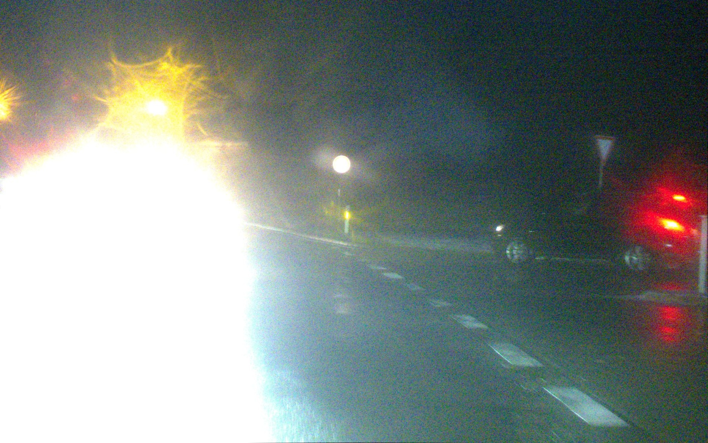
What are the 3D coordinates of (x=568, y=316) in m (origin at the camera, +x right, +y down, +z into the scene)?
(2.84, 1.28, 16.51)

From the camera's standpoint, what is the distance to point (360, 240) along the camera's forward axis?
4502 centimetres

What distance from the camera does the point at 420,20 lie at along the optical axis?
54391 millimetres

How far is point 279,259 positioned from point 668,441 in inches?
1468

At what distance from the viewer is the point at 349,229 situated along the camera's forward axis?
4494 cm

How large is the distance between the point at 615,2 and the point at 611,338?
92.0 feet

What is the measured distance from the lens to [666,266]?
25505 millimetres

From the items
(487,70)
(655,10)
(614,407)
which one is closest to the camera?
(614,407)

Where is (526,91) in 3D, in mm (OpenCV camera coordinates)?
(4306, -3058, 31122)

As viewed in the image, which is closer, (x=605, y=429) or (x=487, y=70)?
(x=605, y=429)

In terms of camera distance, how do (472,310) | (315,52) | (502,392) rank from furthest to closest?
(315,52)
(472,310)
(502,392)

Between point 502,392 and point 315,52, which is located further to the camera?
point 315,52

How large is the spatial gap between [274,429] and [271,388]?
1767mm

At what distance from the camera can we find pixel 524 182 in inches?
2246

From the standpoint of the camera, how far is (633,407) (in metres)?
9.06

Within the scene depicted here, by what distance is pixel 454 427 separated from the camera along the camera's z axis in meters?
8.39

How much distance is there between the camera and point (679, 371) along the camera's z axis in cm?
1114

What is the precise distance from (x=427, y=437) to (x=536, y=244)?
1963 centimetres

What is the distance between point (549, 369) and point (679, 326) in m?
4.56

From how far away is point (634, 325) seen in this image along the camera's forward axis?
15.3 m

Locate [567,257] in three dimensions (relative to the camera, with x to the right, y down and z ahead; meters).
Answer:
(4.62, 0.85, 27.02)

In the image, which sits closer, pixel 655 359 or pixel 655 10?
pixel 655 359

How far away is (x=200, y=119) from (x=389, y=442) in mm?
67256
